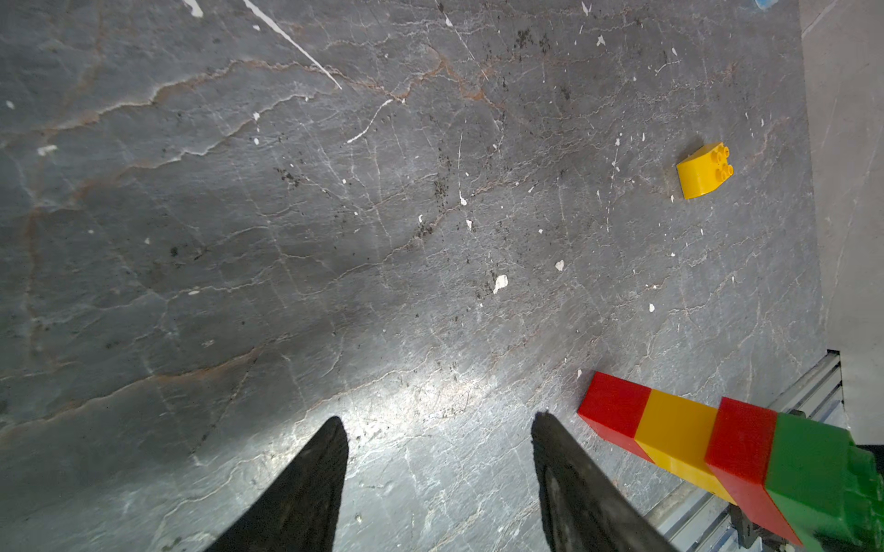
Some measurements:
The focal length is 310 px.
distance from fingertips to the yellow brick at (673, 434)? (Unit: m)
0.144 m.
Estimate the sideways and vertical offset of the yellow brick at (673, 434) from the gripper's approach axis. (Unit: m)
Right by 0.123 m; down by 0.060 m.
